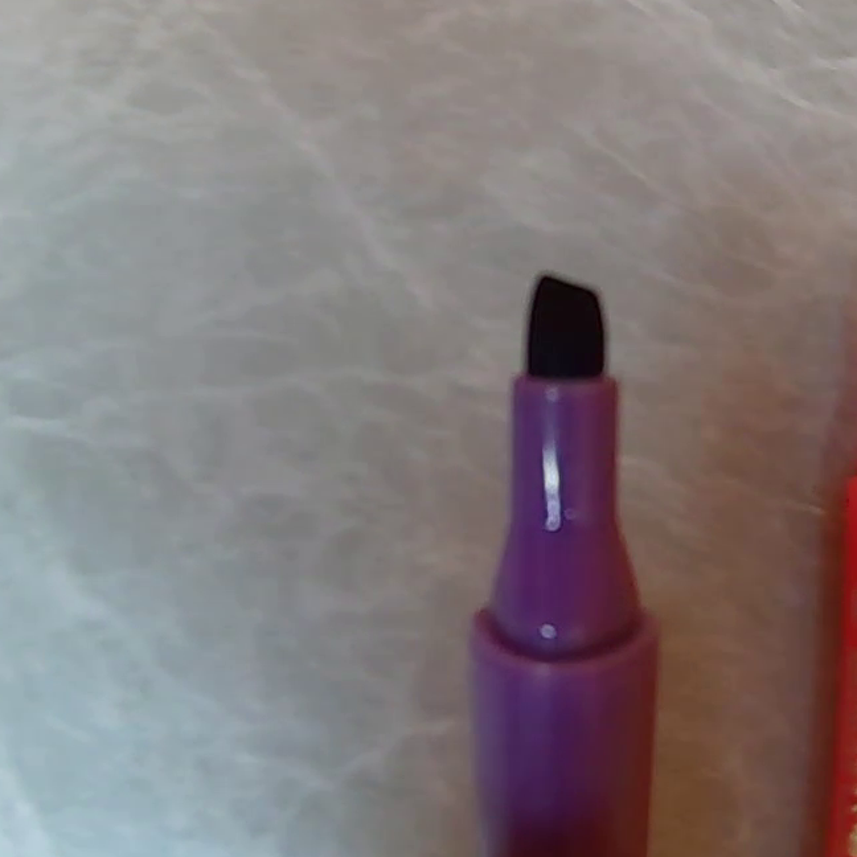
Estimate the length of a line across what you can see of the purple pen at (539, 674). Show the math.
Physical size: about 1.4 cm
Edge pixels: (472, 674), (656, 674)
Size in the image = 656 - 472 = 184 px
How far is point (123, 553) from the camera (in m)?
0.113
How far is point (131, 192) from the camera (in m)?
0.120
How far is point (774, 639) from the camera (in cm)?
11.2
